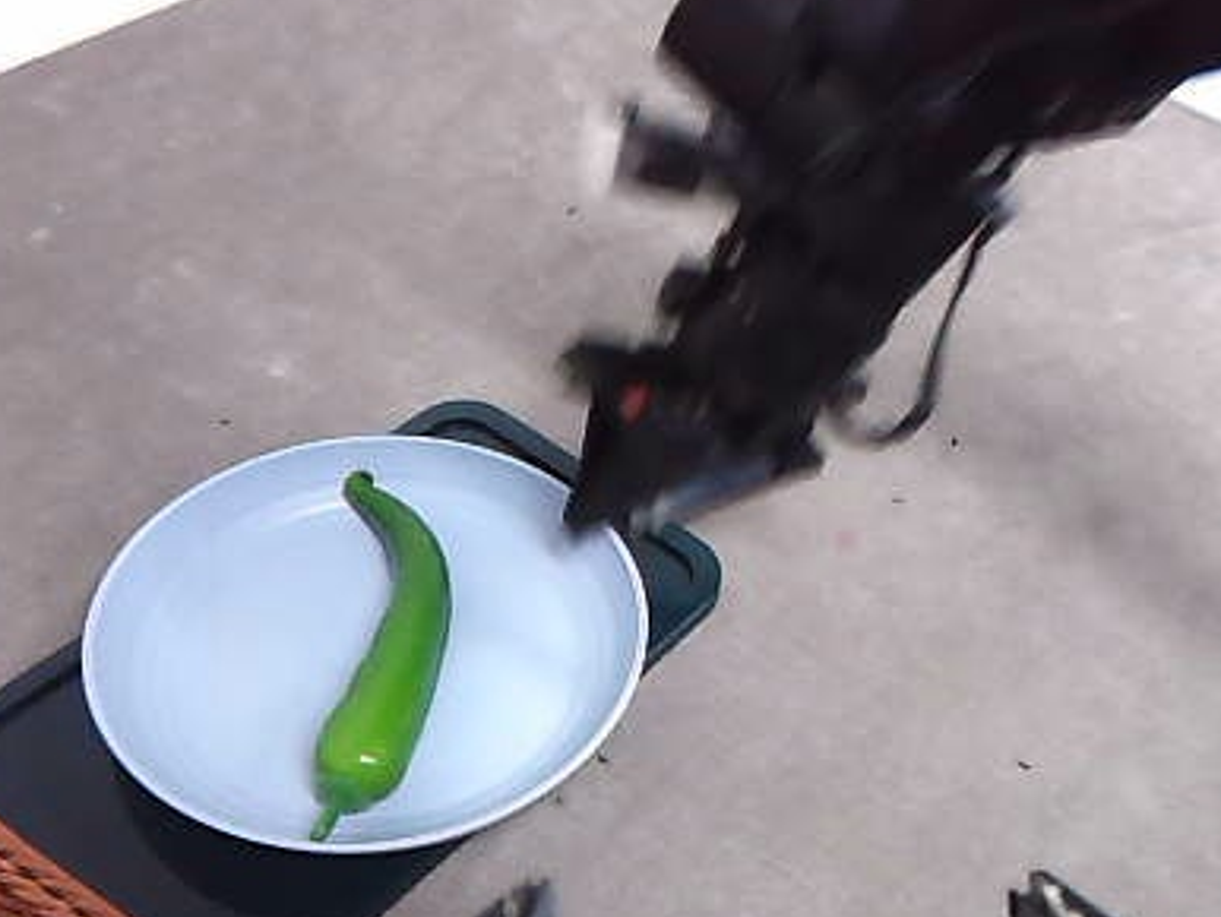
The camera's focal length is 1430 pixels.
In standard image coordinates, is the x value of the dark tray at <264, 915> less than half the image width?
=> yes
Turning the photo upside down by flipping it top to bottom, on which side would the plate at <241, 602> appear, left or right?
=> left
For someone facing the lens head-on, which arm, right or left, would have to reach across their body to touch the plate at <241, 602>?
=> left
